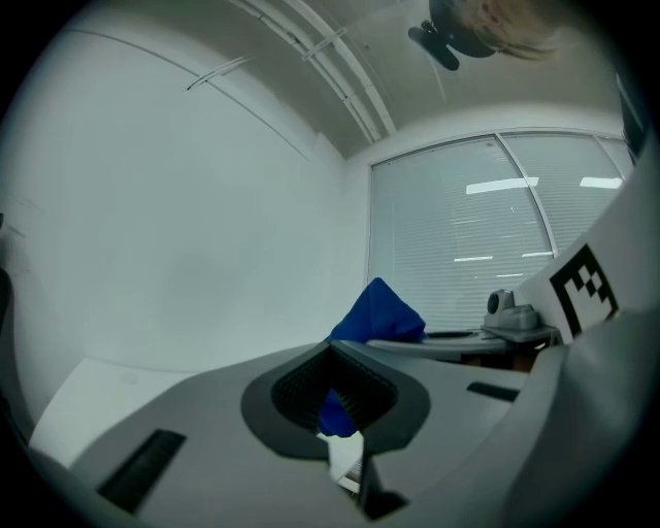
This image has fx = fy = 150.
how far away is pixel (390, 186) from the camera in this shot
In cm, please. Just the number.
110.8
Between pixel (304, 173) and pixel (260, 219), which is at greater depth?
pixel (304, 173)
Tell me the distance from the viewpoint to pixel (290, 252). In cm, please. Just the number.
88.3
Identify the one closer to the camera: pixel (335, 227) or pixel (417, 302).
pixel (417, 302)
